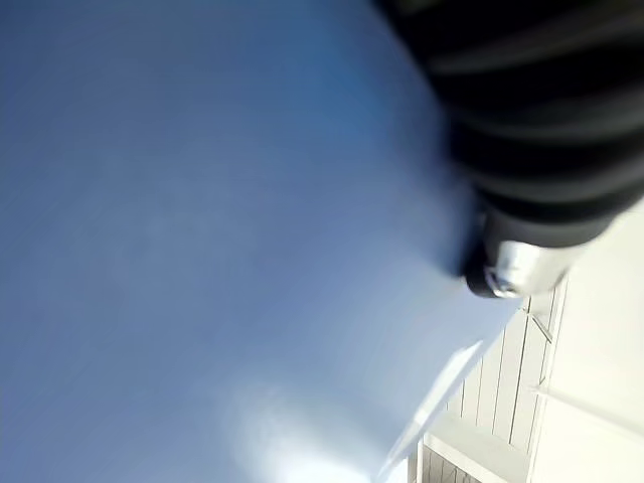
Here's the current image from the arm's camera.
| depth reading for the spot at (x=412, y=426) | 0.11 m |
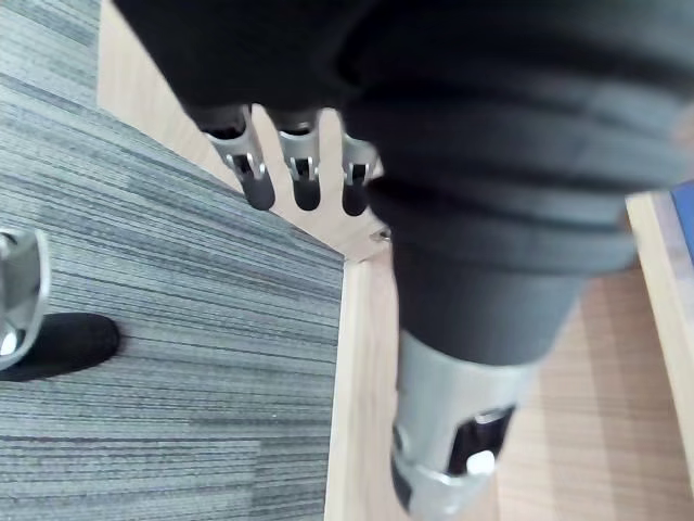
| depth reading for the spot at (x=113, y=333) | 0.38 m |
